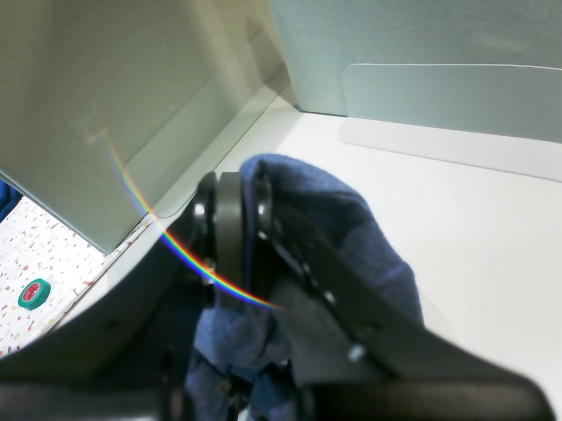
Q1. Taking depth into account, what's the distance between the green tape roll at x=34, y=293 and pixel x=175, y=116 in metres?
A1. about 0.378 meters

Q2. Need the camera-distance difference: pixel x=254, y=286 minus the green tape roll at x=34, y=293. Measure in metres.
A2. about -0.404 meters

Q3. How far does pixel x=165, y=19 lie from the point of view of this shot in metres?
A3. about 0.453 meters

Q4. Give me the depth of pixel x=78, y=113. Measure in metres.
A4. about 0.405 meters

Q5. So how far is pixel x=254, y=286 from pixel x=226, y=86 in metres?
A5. about 0.550 meters

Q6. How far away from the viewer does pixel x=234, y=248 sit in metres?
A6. about 0.091 meters

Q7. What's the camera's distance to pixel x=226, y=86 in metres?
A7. about 0.580 meters

